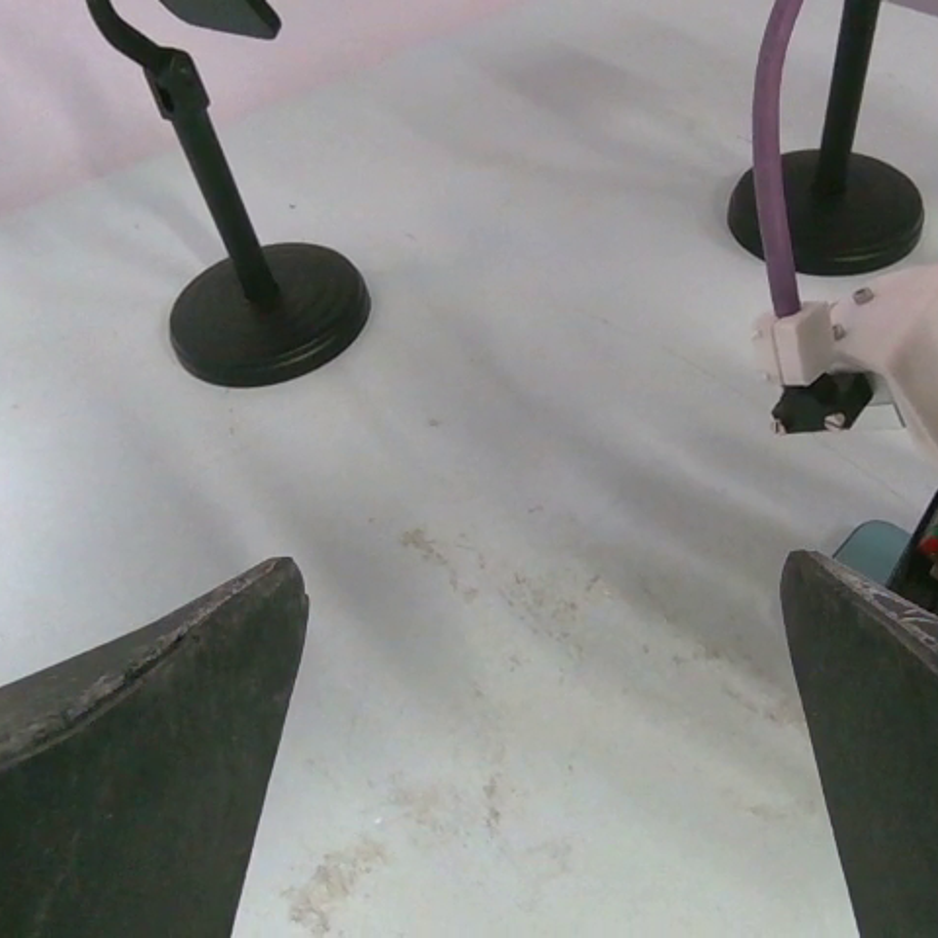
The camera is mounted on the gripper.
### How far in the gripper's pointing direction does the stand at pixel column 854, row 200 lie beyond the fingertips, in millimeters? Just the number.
352

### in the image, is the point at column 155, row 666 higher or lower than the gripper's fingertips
lower

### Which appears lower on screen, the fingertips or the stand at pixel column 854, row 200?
the fingertips

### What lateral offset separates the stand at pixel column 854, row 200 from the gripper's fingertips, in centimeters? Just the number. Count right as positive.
18.4

